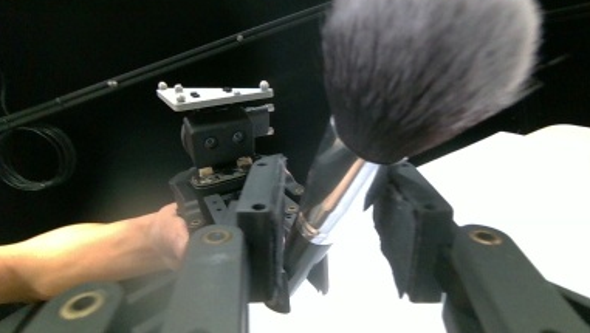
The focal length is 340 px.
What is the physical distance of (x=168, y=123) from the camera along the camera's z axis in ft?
3.704

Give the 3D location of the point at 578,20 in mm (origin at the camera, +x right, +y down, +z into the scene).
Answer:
(884, -455, 1023)

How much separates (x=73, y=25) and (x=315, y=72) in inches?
29.56

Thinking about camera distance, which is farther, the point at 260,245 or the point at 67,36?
the point at 67,36

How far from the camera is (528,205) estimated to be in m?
0.366

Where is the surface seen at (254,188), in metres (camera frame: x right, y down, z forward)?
(-0.011, 0.006, 0.090)

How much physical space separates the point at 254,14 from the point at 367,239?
2.994 ft

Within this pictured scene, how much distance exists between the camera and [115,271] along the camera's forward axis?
35.1cm

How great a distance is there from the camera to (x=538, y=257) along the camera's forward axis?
296 millimetres

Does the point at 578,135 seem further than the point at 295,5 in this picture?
No

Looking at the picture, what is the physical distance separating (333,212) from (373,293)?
251mm

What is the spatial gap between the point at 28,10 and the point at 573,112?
1.754 m

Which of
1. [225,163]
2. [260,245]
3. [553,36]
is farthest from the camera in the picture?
[553,36]

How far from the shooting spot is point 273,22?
43.22 inches

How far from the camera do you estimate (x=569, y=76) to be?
3.594 ft

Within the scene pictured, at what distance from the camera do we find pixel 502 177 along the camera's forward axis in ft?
1.429

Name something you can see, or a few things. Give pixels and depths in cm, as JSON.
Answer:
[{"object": "silver ferrule", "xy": [329, 199], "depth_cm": 10.7}]

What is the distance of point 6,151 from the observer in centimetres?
107.2
